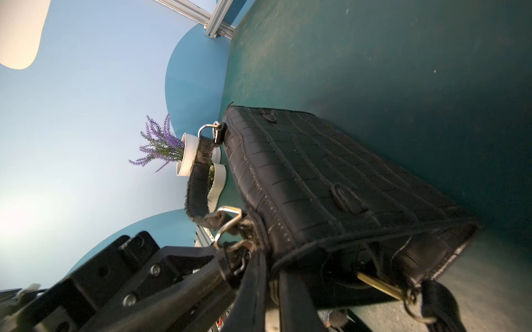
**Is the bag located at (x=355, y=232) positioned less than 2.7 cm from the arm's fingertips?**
No

